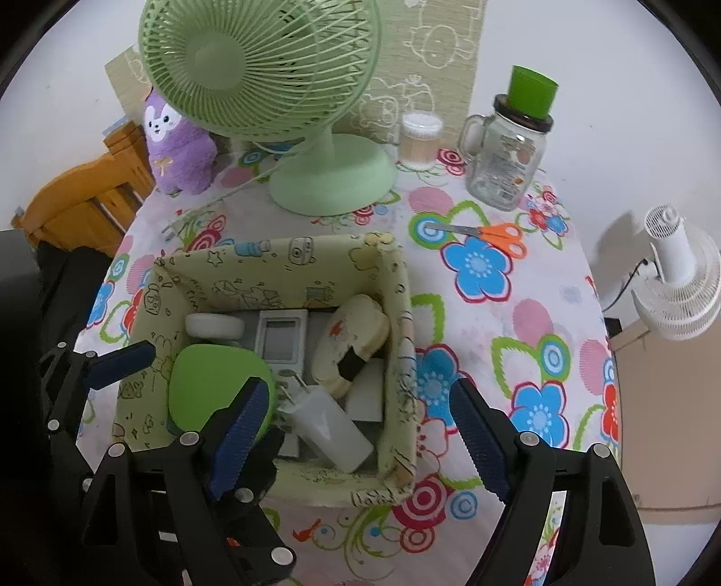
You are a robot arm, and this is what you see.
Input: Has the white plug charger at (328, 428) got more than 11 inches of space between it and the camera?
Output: No
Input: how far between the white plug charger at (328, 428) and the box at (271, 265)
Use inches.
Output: 4.5 inches
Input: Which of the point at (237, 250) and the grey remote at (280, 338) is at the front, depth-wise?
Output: The point at (237, 250)
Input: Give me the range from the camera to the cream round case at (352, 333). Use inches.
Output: 7.1 inches
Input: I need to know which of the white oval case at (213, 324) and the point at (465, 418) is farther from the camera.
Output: The white oval case at (213, 324)
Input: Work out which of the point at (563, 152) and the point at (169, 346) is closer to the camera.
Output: The point at (169, 346)
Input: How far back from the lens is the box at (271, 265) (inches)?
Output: 7.3 inches
